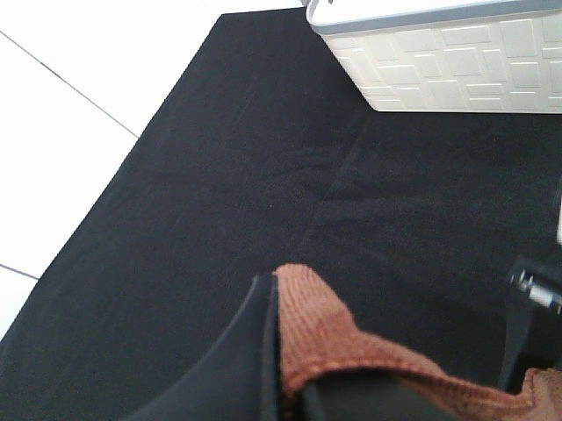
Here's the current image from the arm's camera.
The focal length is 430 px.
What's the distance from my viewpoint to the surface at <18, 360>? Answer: approx. 91.4 centimeters
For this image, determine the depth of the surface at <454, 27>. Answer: approx. 50.1 centimeters
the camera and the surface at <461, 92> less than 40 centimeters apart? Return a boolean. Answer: false
